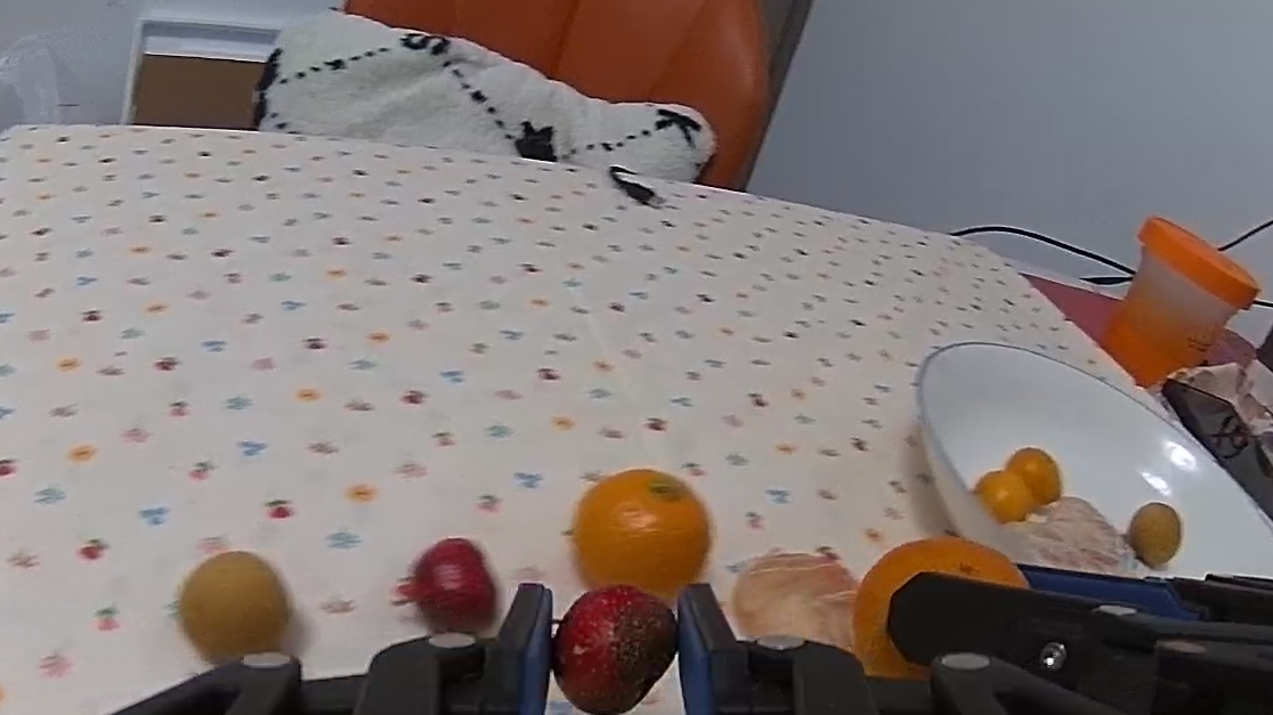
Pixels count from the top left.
Input: Considering only the small dark red fruit @ (x=617, y=638) and the small orange fruit @ (x=642, y=525), is the small orange fruit @ (x=642, y=525) in the background or the foreground?
Output: the background
Input: Suppose the small orange fruit @ (x=642, y=525) and the small dark red fruit @ (x=617, y=638) traded spots. Would the small orange fruit @ (x=642, y=525) then be nearer the camera than the small dark red fruit @ (x=617, y=638)?
Output: yes
